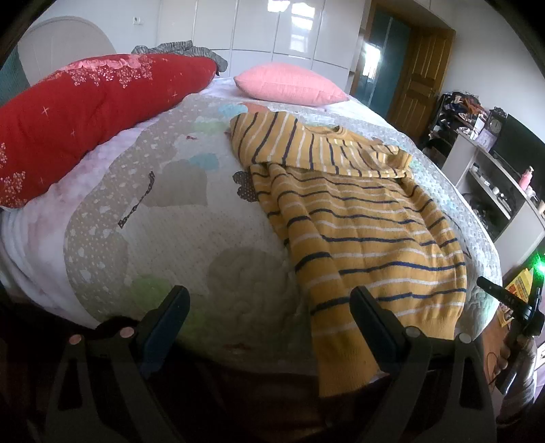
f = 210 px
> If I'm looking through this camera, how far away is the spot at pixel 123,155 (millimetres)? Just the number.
290
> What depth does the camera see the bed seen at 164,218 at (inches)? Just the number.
8.2
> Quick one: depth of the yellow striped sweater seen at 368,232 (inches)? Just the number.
8.8
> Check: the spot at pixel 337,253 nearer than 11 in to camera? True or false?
True
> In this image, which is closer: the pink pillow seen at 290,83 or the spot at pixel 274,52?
pink pillow seen at 290,83
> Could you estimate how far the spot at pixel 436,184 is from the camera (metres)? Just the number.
0.403
